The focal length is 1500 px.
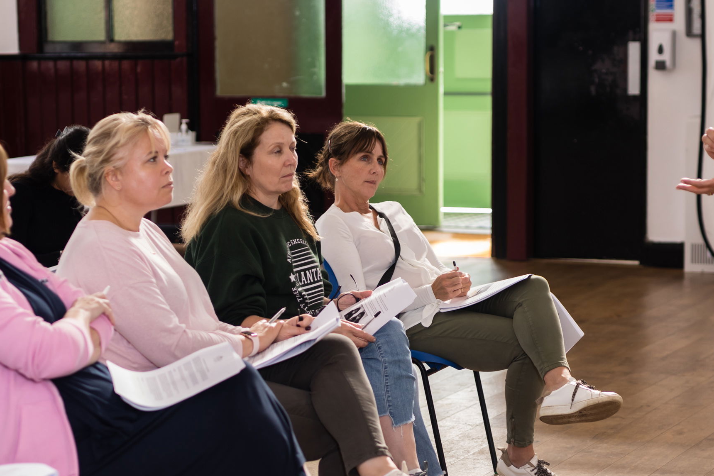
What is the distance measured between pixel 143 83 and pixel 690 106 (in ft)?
12.5

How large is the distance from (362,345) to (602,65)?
5.97 meters

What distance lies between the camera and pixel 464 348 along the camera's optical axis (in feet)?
14.9

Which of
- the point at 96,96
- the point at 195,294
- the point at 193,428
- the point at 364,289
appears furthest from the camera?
the point at 96,96

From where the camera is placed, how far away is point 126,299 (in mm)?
3341

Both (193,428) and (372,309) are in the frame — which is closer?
(193,428)

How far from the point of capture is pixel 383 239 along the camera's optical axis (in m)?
4.46

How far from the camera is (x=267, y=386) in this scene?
10.6 feet

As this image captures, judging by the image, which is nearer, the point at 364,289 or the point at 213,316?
the point at 213,316

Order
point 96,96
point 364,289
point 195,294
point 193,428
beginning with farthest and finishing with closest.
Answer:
1. point 96,96
2. point 364,289
3. point 195,294
4. point 193,428

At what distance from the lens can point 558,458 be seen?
508 centimetres

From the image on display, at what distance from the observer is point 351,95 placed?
447 inches

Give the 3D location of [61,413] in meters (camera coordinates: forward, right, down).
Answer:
(2.86, -0.57, 0.34)

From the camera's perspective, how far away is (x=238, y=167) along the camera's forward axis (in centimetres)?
393

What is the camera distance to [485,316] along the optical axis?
4.55m

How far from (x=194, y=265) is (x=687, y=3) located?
598cm

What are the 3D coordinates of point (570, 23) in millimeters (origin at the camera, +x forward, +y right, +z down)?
(9555, 1340, -1342)

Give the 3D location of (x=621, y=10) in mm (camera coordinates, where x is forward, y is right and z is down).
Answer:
(9435, 1638, -1402)

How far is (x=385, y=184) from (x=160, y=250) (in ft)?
26.7

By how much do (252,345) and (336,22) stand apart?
6819 mm

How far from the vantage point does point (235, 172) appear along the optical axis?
3.93 meters

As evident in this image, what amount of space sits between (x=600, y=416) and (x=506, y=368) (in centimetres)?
34

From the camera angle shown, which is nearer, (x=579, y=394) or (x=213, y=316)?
(x=213, y=316)
